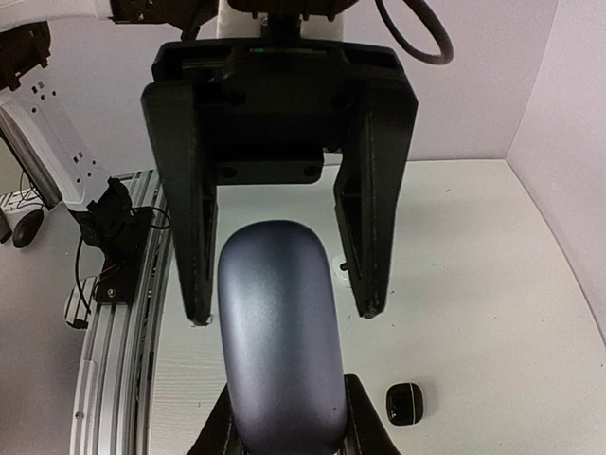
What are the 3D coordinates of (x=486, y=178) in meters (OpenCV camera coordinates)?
(0.400, -0.104, 0.603)

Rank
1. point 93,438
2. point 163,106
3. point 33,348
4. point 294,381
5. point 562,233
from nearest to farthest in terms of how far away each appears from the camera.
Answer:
point 294,381 < point 163,106 < point 93,438 < point 33,348 < point 562,233

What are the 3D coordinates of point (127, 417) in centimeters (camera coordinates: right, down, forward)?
(-22.4, 25.0, 34.1)

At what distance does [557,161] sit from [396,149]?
1.998ft

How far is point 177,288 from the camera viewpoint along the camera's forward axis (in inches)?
18.78

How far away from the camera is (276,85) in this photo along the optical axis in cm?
10.8

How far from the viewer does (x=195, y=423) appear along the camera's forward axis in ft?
1.139

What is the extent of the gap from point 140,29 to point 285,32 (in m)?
0.454

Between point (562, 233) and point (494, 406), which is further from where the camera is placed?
point (562, 233)

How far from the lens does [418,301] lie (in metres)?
0.443

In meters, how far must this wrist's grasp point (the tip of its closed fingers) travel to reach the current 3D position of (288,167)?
0.098

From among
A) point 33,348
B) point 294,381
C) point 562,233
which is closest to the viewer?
point 294,381

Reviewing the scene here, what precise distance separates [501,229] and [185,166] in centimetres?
58.4

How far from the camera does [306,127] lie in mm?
132

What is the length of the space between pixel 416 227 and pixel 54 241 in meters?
0.704

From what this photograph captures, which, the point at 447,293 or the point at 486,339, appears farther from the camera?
the point at 447,293

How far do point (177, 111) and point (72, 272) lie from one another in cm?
55.1

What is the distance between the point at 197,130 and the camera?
0.105 metres

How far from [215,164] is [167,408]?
366mm

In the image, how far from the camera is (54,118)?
0.299m

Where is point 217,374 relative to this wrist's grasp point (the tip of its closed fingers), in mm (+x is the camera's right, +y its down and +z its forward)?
(-103, 140, 296)

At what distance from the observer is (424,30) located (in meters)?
0.432

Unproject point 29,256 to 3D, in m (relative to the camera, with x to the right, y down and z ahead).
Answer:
(-0.557, 0.059, 0.520)

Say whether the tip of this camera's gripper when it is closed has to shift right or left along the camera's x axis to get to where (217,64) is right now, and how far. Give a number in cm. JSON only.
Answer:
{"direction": "left", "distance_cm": 2.9}

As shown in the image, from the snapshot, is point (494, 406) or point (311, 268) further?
point (494, 406)

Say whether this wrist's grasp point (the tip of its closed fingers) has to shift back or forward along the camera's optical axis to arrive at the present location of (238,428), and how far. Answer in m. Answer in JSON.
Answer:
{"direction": "back", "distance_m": 0.027}

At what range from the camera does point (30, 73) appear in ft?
0.820
